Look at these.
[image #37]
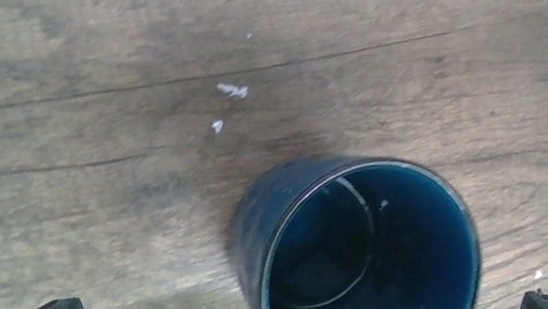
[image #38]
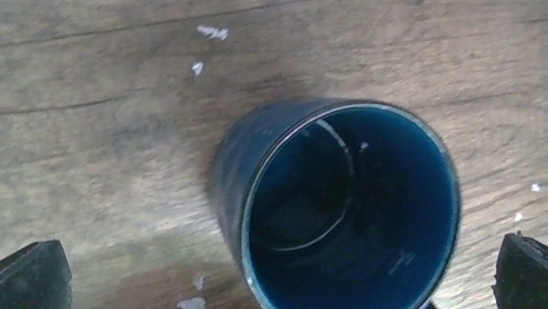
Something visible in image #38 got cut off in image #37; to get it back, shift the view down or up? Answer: Down
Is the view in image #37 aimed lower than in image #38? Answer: No
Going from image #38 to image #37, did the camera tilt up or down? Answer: Up
